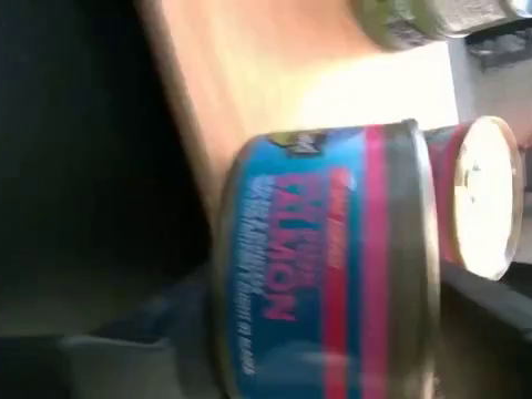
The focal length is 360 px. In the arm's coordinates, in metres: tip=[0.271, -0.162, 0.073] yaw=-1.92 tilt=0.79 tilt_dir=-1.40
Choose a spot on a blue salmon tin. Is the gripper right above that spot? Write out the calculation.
Blue salmon tin: at (330, 261)
Spot straight below the gripper: (198, 240)
Offset right in the image ≈ -0.025 m (measured parallel to the ground, though from here the point appears right of the landing spot)
Offset up in the image ≈ 0.006 m (measured parallel to the ground, though from here the point appears below the landing spot)
Image right, in the arm's axes = (cos(yaw), sin(yaw)) = (cos(-1.92), sin(-1.92)) = (-0.342, -0.940)
Image up, in the arm's axes = (-sin(yaw), cos(yaw)) = (0.940, -0.342)
Move = offset right × image right + offset up × image up = -0.025 × (-0.342, -0.940) + 0.006 × (0.940, -0.342) = (0.014, 0.021) m
New position = tip + move = (0.271, -0.162) + (0.014, 0.021) = (0.285, -0.141) m
Length of the move = √(0.014² + 0.021²) = 0.025 m
Lined up (within 0.02 m)? 0.025 ≥ 0.02, so no
